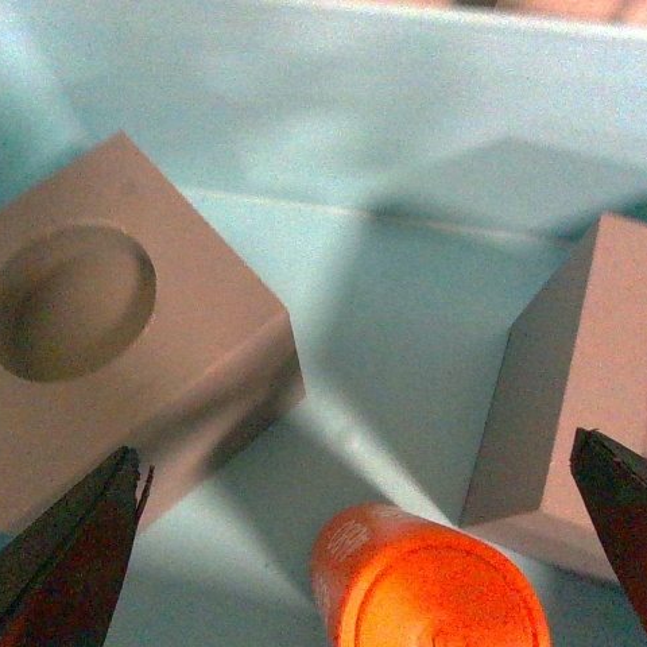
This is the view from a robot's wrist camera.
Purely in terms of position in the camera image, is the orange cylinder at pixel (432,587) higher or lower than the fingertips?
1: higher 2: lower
2
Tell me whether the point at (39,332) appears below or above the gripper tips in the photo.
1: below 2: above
2
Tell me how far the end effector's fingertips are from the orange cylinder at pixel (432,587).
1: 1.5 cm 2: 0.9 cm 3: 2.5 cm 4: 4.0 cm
4
